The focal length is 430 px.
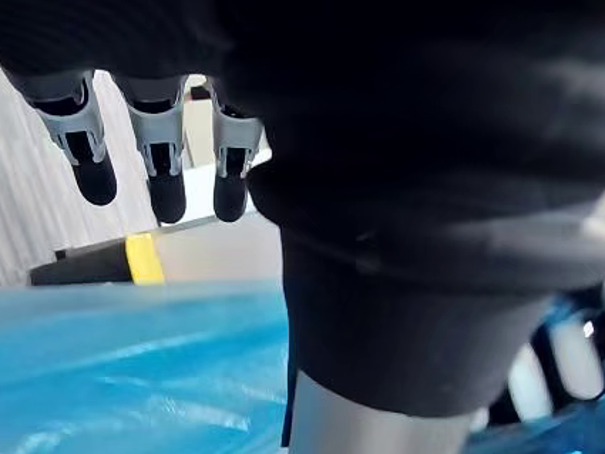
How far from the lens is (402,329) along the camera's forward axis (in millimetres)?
59

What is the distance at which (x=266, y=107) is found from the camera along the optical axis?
6.2 centimetres

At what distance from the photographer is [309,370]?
2.72 inches

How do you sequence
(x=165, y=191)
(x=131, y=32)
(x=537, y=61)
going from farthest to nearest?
(x=165, y=191), (x=131, y=32), (x=537, y=61)

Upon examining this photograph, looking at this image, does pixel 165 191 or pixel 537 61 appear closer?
pixel 537 61

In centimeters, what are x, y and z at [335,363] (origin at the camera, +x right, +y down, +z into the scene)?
(0.5, 2.1, 6.4)

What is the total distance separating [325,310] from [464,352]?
0.064ft

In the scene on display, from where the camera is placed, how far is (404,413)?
0.211 feet

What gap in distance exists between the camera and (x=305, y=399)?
0.072 meters

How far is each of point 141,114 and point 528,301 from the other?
0.123 metres

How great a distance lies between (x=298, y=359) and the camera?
0.235 feet

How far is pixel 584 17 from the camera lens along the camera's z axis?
0.047 m

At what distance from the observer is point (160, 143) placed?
0.152 m

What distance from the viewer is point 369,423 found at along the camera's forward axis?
0.216 feet

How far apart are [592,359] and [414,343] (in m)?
0.095

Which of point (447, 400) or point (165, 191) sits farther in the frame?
point (165, 191)

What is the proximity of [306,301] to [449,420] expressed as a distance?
0.029 metres

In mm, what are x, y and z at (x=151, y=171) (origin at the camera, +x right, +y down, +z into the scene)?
(-60, -22, 168)

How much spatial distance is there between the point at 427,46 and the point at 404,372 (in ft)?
0.135

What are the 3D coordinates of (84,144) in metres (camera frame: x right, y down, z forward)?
(-0.076, -0.028, 0.145)

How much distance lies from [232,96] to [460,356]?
0.162 feet

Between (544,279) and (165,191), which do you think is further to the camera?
(165,191)

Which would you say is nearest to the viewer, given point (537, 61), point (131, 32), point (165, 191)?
point (537, 61)
